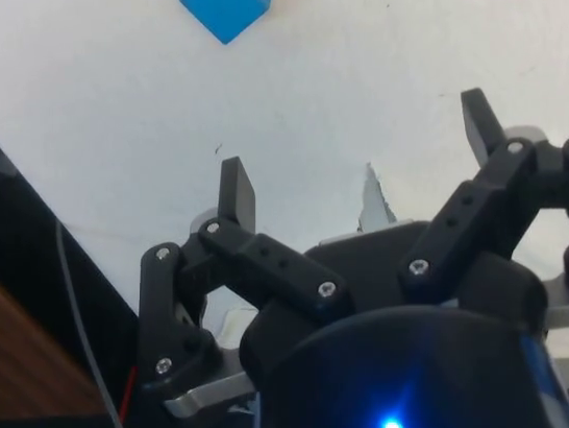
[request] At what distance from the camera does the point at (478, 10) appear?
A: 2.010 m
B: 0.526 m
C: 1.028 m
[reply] B
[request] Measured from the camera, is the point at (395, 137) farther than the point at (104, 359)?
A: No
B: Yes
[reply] A
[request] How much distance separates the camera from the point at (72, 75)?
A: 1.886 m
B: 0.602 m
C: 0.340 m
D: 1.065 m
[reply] B
